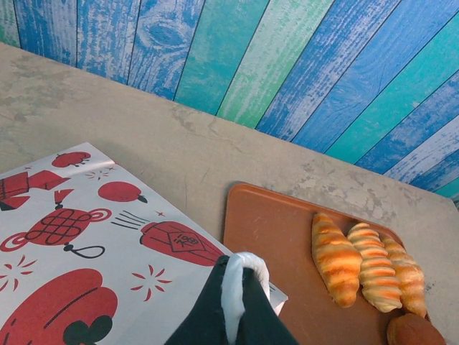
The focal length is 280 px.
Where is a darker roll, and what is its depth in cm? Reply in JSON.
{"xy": [414, 332], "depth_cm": 40.2}
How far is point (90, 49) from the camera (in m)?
0.505
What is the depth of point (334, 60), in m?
0.513
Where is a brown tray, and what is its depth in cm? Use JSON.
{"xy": [273, 237], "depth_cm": 45.5}
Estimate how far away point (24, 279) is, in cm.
15.8
